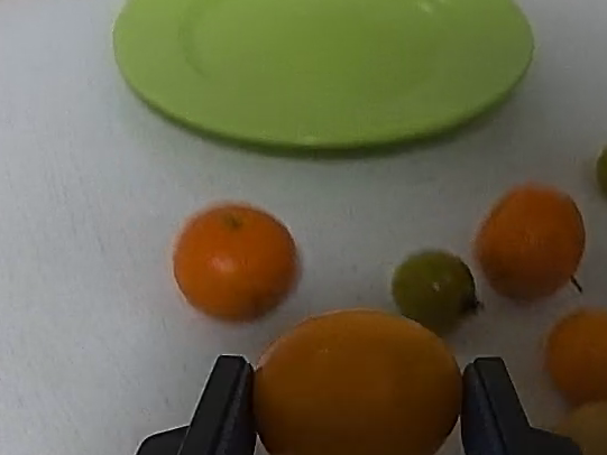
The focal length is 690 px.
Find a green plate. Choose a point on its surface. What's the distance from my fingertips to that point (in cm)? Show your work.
Where the fingertips would meet: at (356, 379), depth ≈ 13.1 cm
Green plate: at (268, 38), depth ≈ 36.4 cm
Forward = object depth - fingertip depth = 36.4 - 13.1 = 23.3 cm
Right of the fingertips ≈ -4.8 cm
Down from the fingertips ≈ -12.2 cm
Distance = sqrt(forward^2 + right^2 + down^2) = sqrt(23.3^2 + (-4.8)^2 + (-12.2)^2) = 26.7 cm
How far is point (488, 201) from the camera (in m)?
0.285
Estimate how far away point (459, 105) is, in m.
0.304
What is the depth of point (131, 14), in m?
0.351
